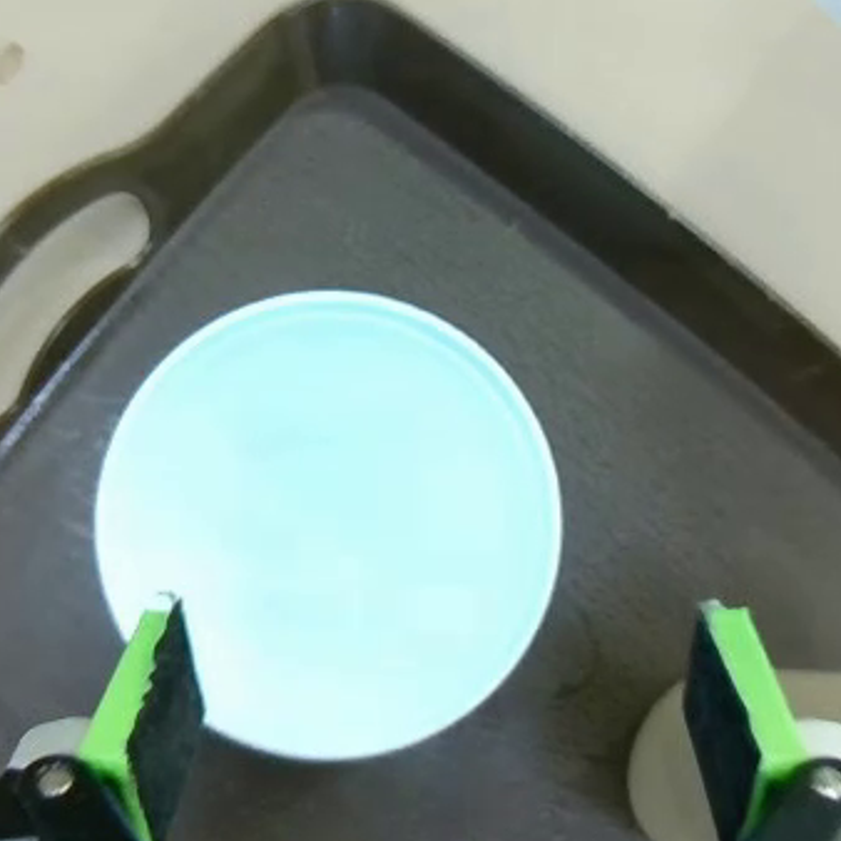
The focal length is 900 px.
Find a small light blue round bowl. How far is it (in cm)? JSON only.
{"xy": [332, 523], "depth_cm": 21.7}
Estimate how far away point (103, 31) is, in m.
0.282
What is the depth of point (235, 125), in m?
0.272
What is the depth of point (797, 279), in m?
0.308
